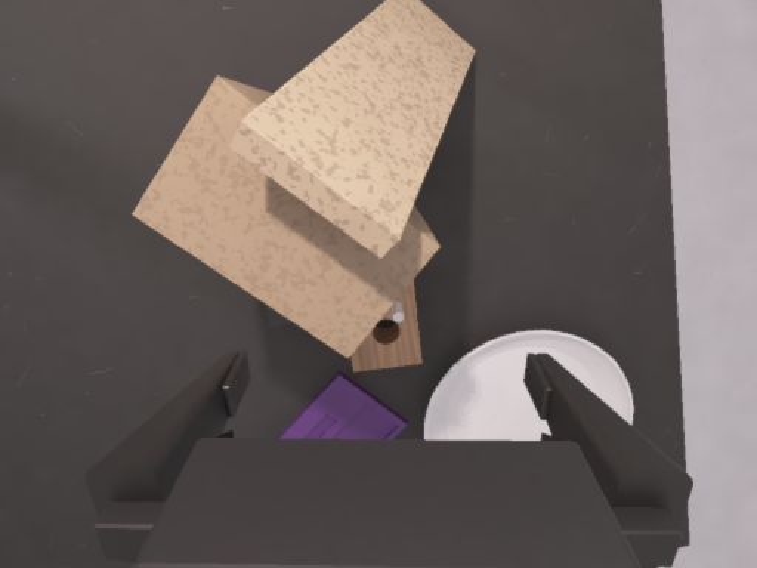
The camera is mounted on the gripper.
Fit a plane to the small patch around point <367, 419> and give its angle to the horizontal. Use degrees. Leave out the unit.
1

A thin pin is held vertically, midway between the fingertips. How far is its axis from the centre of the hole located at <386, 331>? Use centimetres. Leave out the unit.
10.0

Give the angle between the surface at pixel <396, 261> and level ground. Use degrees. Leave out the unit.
0

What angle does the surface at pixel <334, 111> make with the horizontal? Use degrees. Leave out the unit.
62

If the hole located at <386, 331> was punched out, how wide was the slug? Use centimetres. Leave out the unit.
2.4

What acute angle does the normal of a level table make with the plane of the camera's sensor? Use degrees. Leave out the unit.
72

